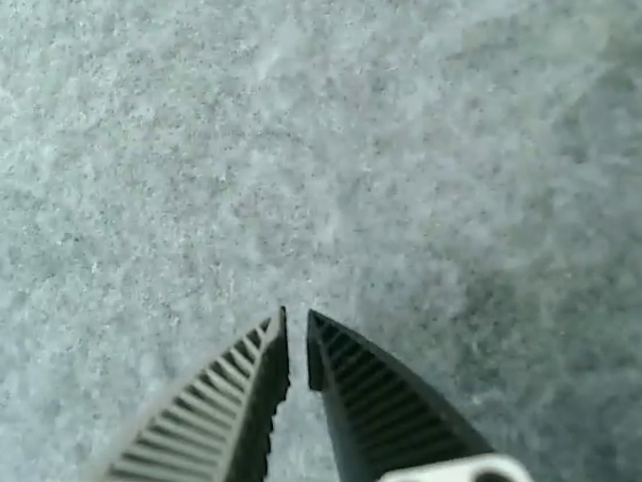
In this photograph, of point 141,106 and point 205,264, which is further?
point 141,106

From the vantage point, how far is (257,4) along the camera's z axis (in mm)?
187

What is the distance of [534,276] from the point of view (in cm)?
13.9

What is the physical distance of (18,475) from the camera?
181mm

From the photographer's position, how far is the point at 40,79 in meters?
0.216

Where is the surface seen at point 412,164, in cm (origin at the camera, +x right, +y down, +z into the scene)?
(2.8, -2.3, 15.7)

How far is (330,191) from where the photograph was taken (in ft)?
0.537

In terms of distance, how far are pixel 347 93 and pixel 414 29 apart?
0.028m

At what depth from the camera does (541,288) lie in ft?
0.453

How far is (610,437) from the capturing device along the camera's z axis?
0.412 ft

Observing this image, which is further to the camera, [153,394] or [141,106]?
[141,106]

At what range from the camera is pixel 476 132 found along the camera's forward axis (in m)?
0.152

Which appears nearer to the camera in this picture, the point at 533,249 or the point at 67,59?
the point at 533,249

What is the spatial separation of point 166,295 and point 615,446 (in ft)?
0.455

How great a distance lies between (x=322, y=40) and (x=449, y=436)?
0.136 m

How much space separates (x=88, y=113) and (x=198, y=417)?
154 mm

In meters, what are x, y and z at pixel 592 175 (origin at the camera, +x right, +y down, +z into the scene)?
(0.073, -0.018, 0.139)

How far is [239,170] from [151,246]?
4.1 centimetres

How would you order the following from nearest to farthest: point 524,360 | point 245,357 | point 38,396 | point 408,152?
point 245,357
point 524,360
point 408,152
point 38,396

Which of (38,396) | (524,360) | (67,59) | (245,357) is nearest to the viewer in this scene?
(245,357)

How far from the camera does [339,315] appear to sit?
0.154 m

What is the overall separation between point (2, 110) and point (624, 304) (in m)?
0.238

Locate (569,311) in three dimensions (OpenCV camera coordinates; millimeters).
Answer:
(65, 19, 135)
